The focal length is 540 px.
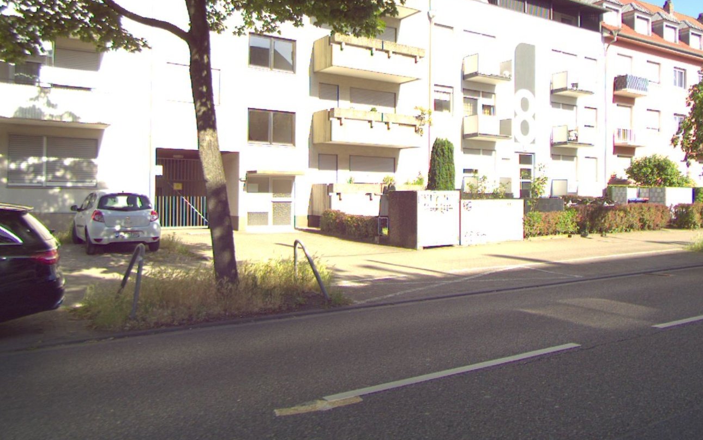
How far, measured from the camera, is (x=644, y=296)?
26.6ft

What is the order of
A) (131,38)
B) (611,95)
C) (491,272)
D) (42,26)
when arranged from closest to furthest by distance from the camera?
(42,26)
(131,38)
(491,272)
(611,95)

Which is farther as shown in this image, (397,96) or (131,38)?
(397,96)

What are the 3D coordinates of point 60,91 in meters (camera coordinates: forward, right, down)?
(14.99, -8.43, -3.55)

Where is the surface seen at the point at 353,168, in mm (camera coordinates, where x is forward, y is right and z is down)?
(22687, 80, -2108)

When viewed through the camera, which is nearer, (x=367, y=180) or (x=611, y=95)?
(x=367, y=180)

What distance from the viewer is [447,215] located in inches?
618

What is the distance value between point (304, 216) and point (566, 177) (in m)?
16.6

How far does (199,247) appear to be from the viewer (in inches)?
522

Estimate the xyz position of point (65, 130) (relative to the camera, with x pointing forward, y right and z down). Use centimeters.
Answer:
(1634, -898, -271)

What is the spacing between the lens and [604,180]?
31.9m

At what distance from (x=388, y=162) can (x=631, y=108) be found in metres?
19.2

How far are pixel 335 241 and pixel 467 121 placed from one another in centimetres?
1276

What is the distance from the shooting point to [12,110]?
47.0ft

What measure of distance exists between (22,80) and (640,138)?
33847mm

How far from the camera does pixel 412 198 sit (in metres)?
15.1

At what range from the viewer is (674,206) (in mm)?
23281

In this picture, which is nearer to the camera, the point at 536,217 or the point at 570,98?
the point at 536,217

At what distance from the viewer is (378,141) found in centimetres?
2327

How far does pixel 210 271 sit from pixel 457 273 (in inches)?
186

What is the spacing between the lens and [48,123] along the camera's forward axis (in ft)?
52.7

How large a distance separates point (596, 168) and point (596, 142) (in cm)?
152

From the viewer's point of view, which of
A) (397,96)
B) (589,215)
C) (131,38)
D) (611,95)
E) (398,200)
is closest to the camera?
(131,38)
